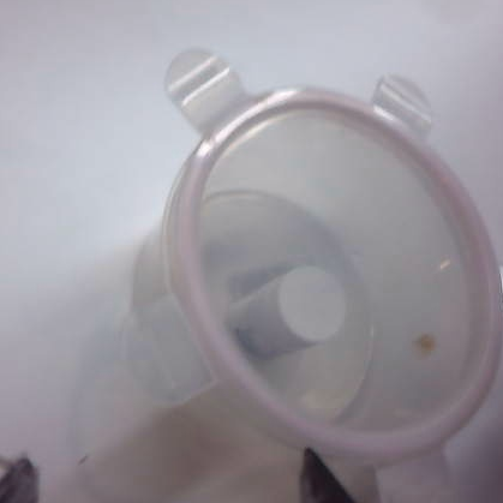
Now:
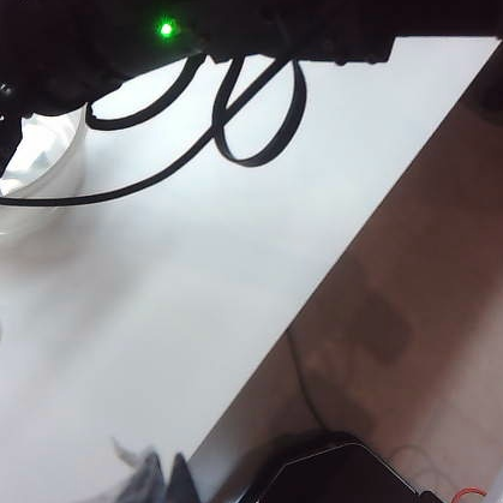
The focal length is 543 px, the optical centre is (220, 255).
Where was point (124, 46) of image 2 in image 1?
moved
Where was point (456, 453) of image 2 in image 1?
out of view
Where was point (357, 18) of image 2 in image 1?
moved
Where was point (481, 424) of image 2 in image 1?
out of view
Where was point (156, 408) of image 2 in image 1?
out of view
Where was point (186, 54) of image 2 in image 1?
moved
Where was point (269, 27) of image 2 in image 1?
moved
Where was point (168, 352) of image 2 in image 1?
out of view
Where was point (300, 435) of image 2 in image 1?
out of view
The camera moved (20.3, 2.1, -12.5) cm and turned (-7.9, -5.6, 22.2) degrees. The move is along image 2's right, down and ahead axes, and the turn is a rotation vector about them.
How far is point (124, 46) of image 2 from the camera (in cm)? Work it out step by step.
Match in image 1: it moved, so can't triangulate
Depth ≈ 23.6 cm
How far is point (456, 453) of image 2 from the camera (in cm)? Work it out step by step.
Match in image 1: out of view, so can't triangulate
Depth ≈ 118.4 cm
